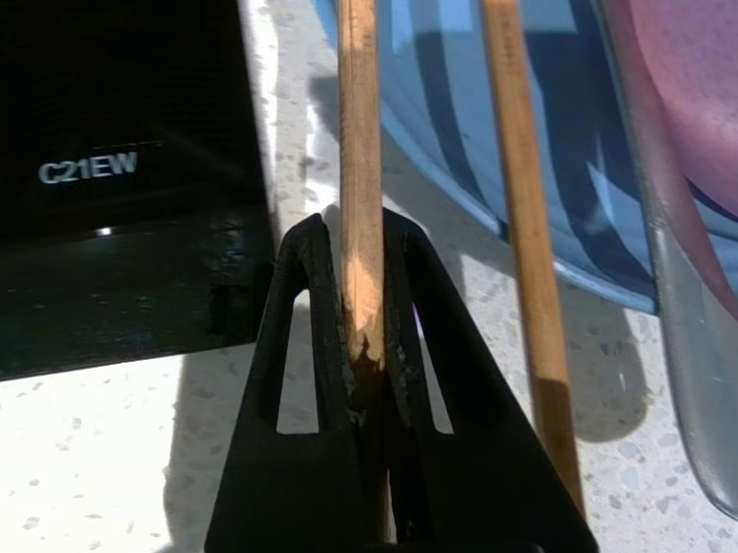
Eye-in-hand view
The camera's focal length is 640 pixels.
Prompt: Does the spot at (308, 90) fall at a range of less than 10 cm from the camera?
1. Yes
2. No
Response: 2

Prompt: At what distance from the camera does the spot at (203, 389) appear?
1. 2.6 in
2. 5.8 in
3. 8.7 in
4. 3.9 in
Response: 2

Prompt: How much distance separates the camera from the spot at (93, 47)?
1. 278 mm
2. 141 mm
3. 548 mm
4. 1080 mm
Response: 2

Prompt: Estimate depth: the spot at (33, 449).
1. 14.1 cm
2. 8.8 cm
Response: 1

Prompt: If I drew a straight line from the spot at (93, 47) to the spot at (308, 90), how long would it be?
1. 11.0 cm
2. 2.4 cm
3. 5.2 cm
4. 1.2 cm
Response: 3

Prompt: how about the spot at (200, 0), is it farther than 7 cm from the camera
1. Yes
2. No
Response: 1

